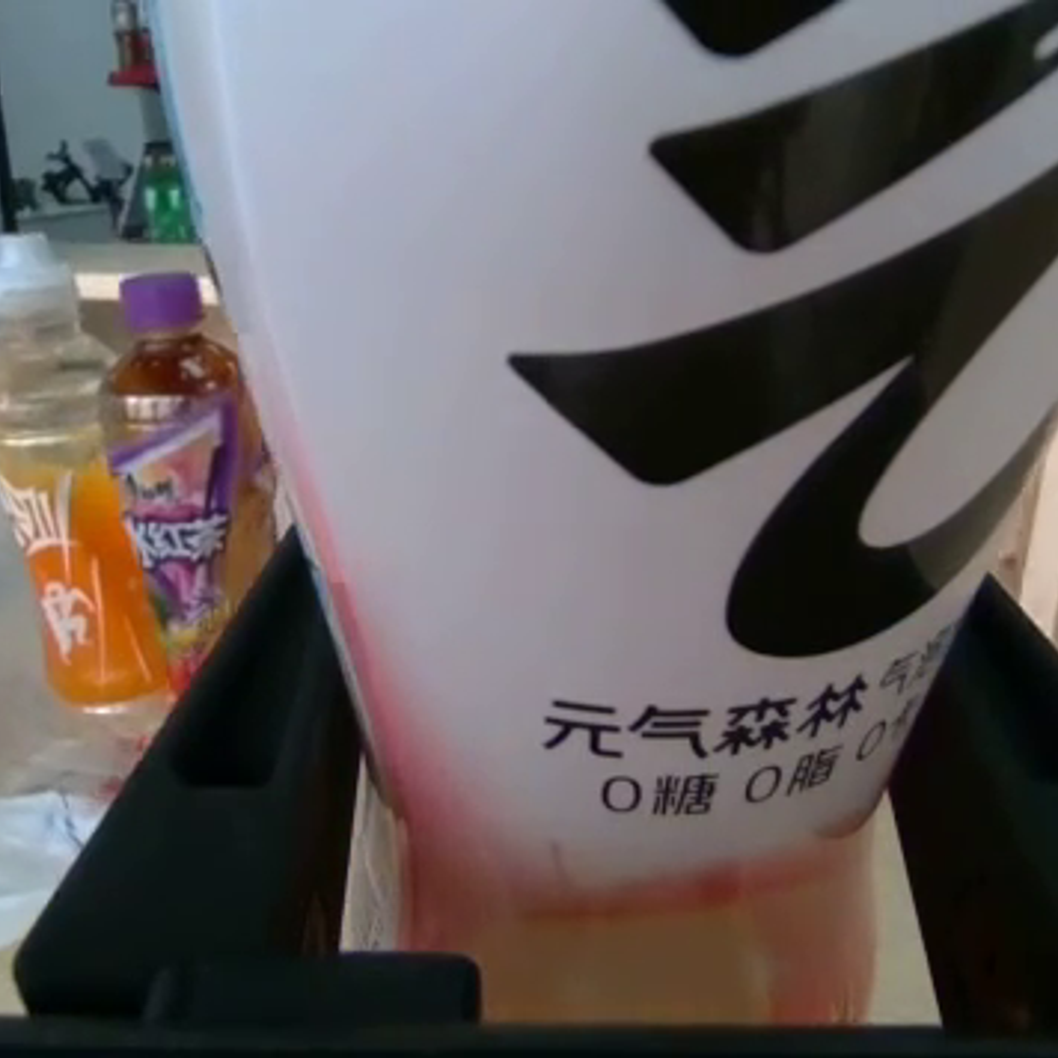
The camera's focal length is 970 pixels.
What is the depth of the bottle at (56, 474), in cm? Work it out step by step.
Physical size ≈ 22.5 cm
Edge pixels: (17, 235), (95, 710)
Size in the image = √((95 − 17)² + (710 − 235)²) = 481 px
Depth = focal length × physical size / size in the image = 970 × 22.5 / 481 = 45.4 cm
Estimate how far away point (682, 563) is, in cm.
6.2
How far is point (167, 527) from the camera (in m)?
0.40
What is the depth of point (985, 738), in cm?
8.4
